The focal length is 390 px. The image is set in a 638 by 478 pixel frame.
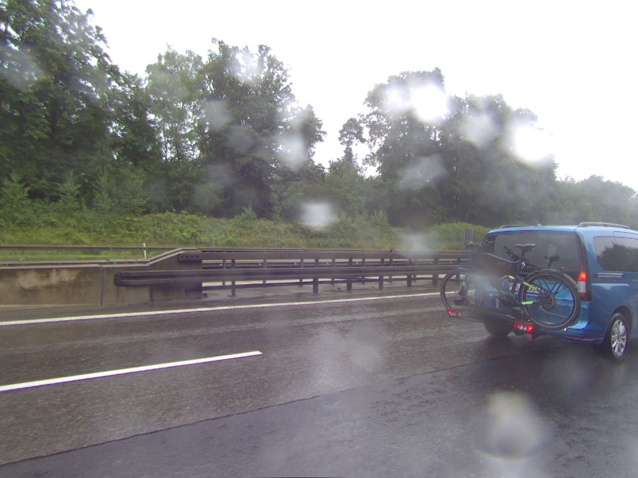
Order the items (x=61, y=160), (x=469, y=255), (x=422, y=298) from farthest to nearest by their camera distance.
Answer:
1. (x=61, y=160)
2. (x=422, y=298)
3. (x=469, y=255)

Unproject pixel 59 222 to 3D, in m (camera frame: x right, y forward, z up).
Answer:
(-20.64, 30.41, 1.31)

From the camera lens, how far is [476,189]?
6597cm

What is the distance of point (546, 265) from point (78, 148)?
47.3m

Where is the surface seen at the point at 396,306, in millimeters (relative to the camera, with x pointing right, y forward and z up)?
(1184, 6090, -996)

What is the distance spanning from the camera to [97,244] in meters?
27.9

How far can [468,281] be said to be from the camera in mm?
5655

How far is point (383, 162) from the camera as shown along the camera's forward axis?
59937 millimetres

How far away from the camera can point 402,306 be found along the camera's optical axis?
581cm

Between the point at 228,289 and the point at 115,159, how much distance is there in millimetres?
39219

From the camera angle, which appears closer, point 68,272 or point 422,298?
point 422,298

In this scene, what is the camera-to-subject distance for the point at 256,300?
32.1 ft

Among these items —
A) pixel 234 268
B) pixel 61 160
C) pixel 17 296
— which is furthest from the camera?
pixel 61 160

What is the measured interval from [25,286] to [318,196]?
49974 millimetres

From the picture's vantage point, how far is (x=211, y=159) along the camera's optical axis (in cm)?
5219

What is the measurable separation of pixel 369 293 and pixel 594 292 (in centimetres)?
661

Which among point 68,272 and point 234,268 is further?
point 234,268

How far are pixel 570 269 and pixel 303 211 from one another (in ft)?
169

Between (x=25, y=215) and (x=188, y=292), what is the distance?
27623mm

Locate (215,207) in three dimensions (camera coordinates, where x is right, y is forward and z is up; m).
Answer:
(-13.31, 49.74, 3.85)

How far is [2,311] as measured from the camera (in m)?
7.49

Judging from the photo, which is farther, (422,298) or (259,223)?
(259,223)

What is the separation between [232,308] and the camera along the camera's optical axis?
10171 mm
